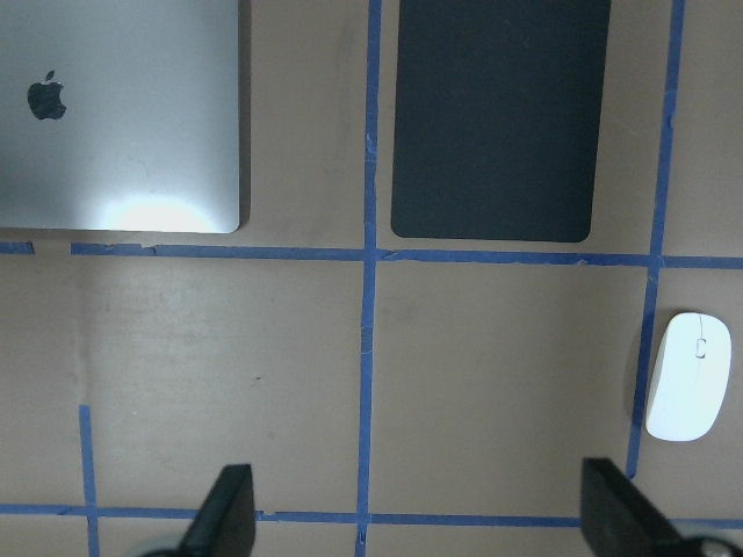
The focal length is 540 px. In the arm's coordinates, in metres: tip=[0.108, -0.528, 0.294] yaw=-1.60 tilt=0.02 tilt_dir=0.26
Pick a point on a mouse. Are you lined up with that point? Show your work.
Mouse: pixel (692, 362)
Going straight down, the gripper lands at: (391, 315)
Gap right in the picture: about 0.249 m
Gap up in the picture: about -0.043 m
Picture right, in the arm's axes = (cos(yaw), sin(yaw)) = (cos(-1.60), sin(-1.60)) = (-0.029, -1.000)
Picture up, in the arm's axes = (-sin(yaw), cos(yaw)) = (1.000, -0.029)
Move = gap right * picture right + gap up * picture up = 0.249 * (-0.029, -1.000) + (-0.043) * (1.000, -0.029) = (-0.050, -0.248) m
New position = tip + move = (0.108, -0.528) + (-0.050, -0.248) = (0.058, -0.776) m
Length of the move = sqrt((-0.050)^2 + (-0.248)^2) = 0.253 m
Lined up (within 0.02 m)? 0.253 >= 0.02, so no
